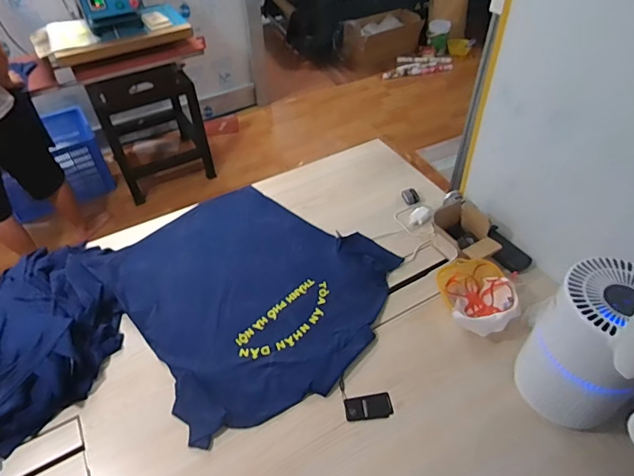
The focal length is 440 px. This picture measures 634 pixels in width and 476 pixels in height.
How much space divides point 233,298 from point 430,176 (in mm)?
1801

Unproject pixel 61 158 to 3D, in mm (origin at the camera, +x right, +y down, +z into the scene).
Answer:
(-1322, -409, 2260)

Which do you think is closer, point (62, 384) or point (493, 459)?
point (493, 459)

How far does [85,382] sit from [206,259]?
42.1cm

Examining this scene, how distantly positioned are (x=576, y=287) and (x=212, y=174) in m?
2.180

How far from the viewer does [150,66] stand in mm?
2099

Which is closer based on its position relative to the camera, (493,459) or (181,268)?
(493,459)

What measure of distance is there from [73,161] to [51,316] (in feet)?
5.247

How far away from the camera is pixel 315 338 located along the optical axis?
102.6 cm

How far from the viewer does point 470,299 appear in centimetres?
108.1

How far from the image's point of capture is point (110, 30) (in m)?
1.940

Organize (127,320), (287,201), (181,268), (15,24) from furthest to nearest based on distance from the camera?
(15,24)
(287,201)
(181,268)
(127,320)

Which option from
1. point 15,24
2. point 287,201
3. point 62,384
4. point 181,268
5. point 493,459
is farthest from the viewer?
point 15,24

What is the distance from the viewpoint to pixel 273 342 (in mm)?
1026

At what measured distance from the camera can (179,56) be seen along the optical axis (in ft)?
6.927

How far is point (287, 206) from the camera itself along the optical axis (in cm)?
136.4

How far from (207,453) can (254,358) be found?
21.5 cm

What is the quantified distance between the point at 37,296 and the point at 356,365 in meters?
0.790

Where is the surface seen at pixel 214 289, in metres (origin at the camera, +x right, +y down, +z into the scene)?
(-0.270, 0.134, 1.143)

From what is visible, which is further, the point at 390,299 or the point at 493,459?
the point at 390,299

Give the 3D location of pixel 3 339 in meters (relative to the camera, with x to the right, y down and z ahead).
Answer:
(-0.686, 0.221, 0.954)

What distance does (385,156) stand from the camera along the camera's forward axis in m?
1.493

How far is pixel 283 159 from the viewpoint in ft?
9.098
